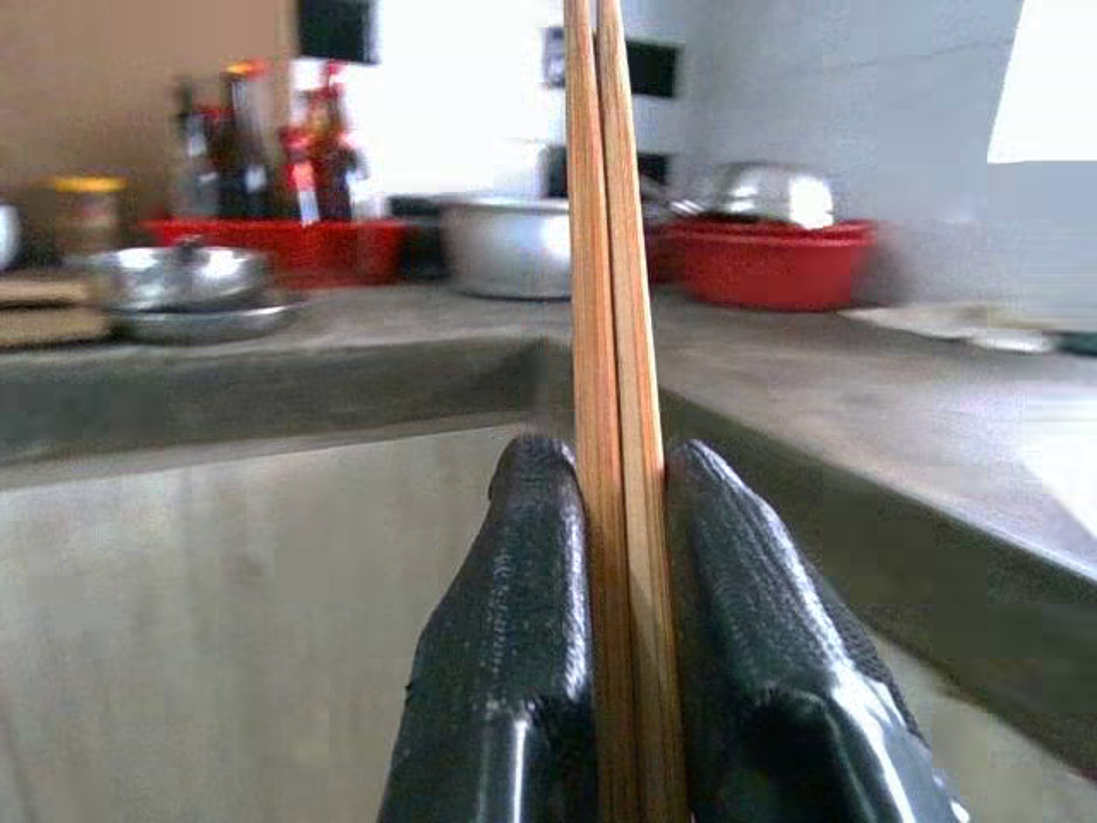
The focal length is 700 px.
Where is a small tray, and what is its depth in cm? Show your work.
Position in the image: (276, 309)
Edges: (123, 333), (301, 309)
Span in the image = sqrt((301 - 123)**2 + (333 - 309)**2) = 180 px
Physical span ~ 14.3 cm
Distance = focal length * physical span / span in the image = 700 * 14.3 / 180 = 55.6 cm
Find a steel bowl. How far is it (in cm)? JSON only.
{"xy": [180, 278], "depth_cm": 53.5}
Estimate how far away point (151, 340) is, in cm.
54.1
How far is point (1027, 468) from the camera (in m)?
0.37
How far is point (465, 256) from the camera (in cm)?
84.8
